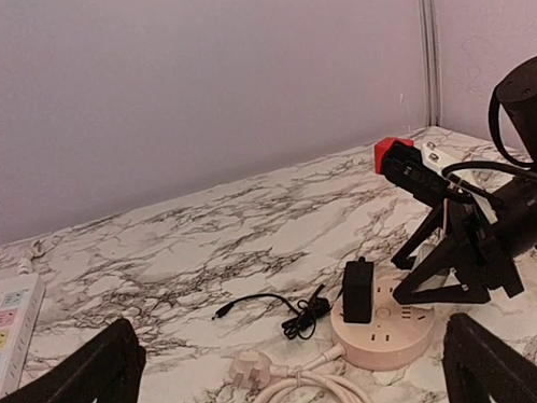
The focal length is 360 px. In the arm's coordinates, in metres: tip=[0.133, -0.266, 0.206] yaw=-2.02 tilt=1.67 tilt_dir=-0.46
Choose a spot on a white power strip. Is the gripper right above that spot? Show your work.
White power strip: pixel (2, 334)
Where the gripper would land: below the image
Gap right in the image: about -0.359 m
Gap up in the image: about 0.140 m
Image right, in the arm's axes = (cos(yaw), sin(yaw)) = (cos(-2.02), sin(-2.02)) = (-0.434, -0.901)
Image up, in the arm's axes = (-sin(yaw), cos(yaw)) = (0.901, -0.434)
Move = gap right * image right + gap up * image up = -0.359 * (-0.434, -0.901) + 0.140 * (0.901, -0.434) = (0.282, 0.263) m
New position = tip + move = (0.133, -0.266) + (0.282, 0.263) = (0.415, -0.003) m
Length of the move = sqrt(0.282^2 + 0.263^2) = 0.386 m
Lined up (within 0.02 m)? 0.386 >= 0.02, so no
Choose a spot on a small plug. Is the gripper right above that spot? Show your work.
Small plug: pixel (251, 366)
Where the gripper would land: below the image
Gap right in the image: about -0.053 m
Gap up in the image: about 0.126 m
Image right, in the arm's axes = (cos(yaw), sin(yaw)) = (cos(-2.02), sin(-2.02)) = (-0.434, -0.901)
Image up, in the arm's axes = (-sin(yaw), cos(yaw)) = (0.901, -0.434)
Move = gap right * image right + gap up * image up = -0.053 * (-0.434, -0.901) + 0.126 * (0.901, -0.434) = (0.137, -0.007) m
New position = tip + move = (0.133, -0.266) + (0.137, -0.007) = (0.270, -0.273) m
Length of the move = sqrt(0.137^2 + (-0.007)^2) = 0.137 m
Lined up (within 0.02 m)? 0.137 >= 0.02, so no
